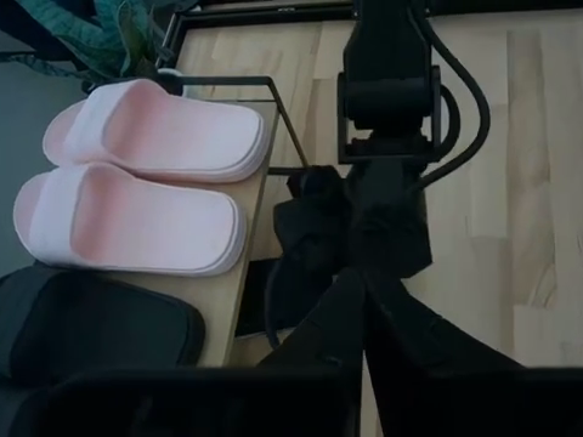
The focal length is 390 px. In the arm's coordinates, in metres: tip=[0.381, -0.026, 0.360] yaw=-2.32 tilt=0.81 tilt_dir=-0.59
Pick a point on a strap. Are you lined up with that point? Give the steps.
Strap: pixel (12, 302)
Where the gripper would land if lowered straight down: (390, 380)
Offset right in the picture ≈ -0.293 m
Offset up in the picture ≈ 0.047 m
Picture right, in the arm's axes = (cos(yaw), sin(yaw)) = (cos(-2.32), sin(-2.32)) = (-0.681, -0.732)
Picture up, in the arm's axes = (-sin(yaw), cos(yaw)) = (0.732, -0.681)
Move = offset right · picture right + offset up · picture up = -0.293 · (-0.681, -0.732) + 0.047 · (0.732, -0.681) = (0.234, 0.182) m
New position = tip + move = (0.381, -0.026) + (0.234, 0.182) = (0.615, 0.156) m
Distance to move = √(0.234² + 0.182²) = 0.296 m
Lined up (within 0.02 m)? 0.296 ≥ 0.02, so no
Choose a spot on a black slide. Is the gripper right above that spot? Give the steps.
Black slide: pixel (56, 323)
Where the gripper would land if lowered straight down: (390, 380)
Offset right in the picture ≈ -0.268 m
Offset up in the picture ≈ 0.034 m
Picture right, in the arm's axes = (cos(yaw), sin(yaw)) = (cos(-2.32), sin(-2.32)) = (-0.681, -0.732)
Picture up, in the arm's axes = (-sin(yaw), cos(yaw)) = (0.732, -0.681)
Move = offset right · picture right + offset up · picture up = -0.268 · (-0.681, -0.732) + 0.034 · (0.732, -0.681) = (0.207, 0.173) m
New position = tip + move = (0.381, -0.026) + (0.207, 0.173) = (0.588, 0.147) m
Distance to move = √(0.207² + 0.173²) = 0.270 m
Lined up (within 0.02 m)? 0.270 ≥ 0.02, so no
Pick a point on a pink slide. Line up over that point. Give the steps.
Pink slide: pixel (171, 137)
Where the gripper would land if lowered straight down: (390, 380)
Offset right in the picture ≈ -0.195 m
Offset up in the picture ≈ 0.215 m
Picture right, in the arm's axes = (cos(yaw), sin(yaw)) = (cos(-2.32), sin(-2.32)) = (-0.681, -0.732)
Picture up, in the arm's axes = (-sin(yaw), cos(yaw)) = (0.732, -0.681)
Move = offset right · picture right + offset up · picture up = -0.195 · (-0.681, -0.732) + 0.215 · (0.732, -0.681) = (0.290, -0.004) m
New position = tip + move = (0.381, -0.026) + (0.290, -0.004) = (0.671, -0.030) m
Distance to move = √(0.290² + (-0.004)²) = 0.290 m
Already lined up (within 0.02 m)? 0.290 ≥ 0.02, so no
